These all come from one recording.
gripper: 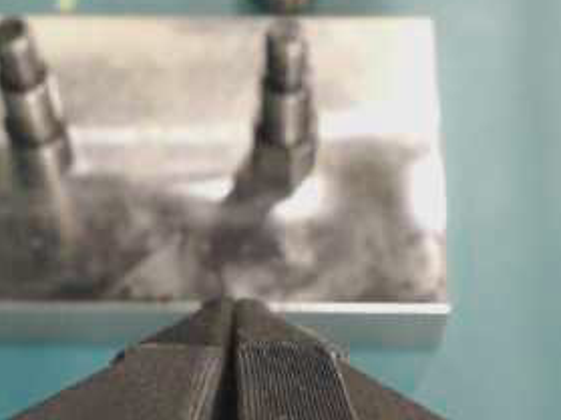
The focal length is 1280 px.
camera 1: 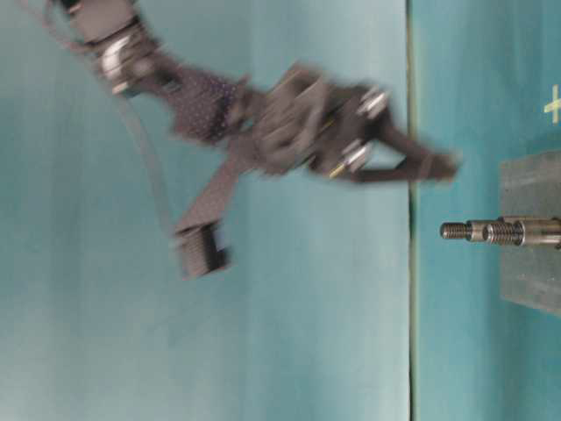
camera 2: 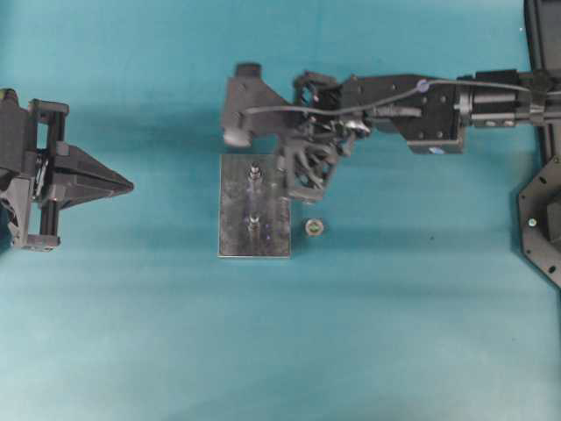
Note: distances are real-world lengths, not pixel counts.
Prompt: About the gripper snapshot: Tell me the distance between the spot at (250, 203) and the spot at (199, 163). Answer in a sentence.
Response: The distance separating the spot at (250, 203) and the spot at (199, 163) is roughly 1.8 centimetres.

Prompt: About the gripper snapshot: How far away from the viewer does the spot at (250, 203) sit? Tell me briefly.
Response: The spot at (250, 203) is at a depth of 32.2 centimetres.

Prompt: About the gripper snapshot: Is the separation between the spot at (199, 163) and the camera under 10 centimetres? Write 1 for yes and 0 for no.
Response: 0

